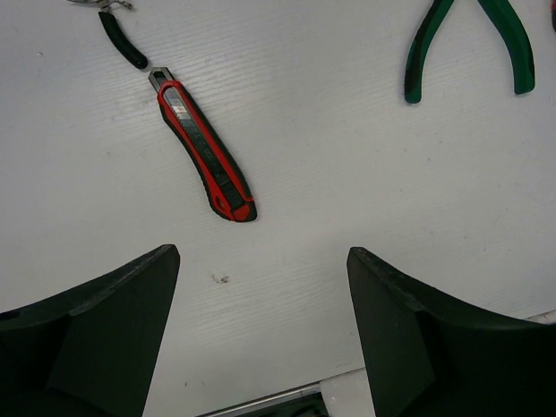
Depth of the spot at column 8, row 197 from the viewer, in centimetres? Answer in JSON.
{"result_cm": 32.8}
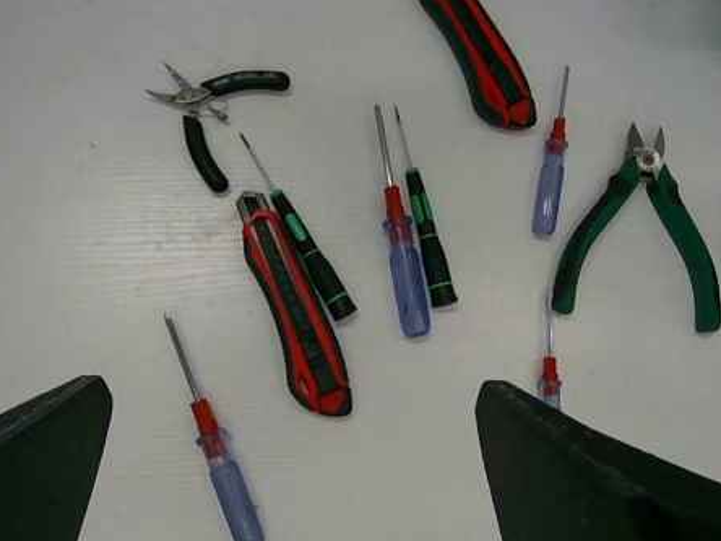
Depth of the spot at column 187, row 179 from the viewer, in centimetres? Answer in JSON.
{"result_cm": 43.3}
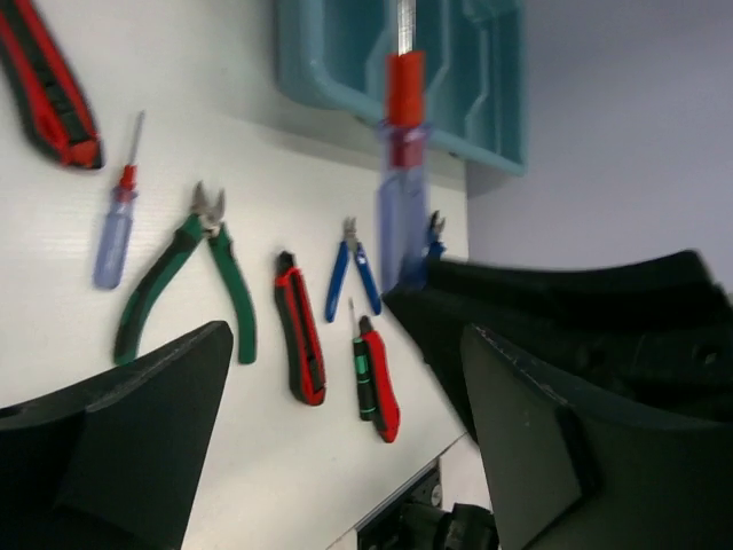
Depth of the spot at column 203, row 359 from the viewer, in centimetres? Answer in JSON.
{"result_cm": 12.6}
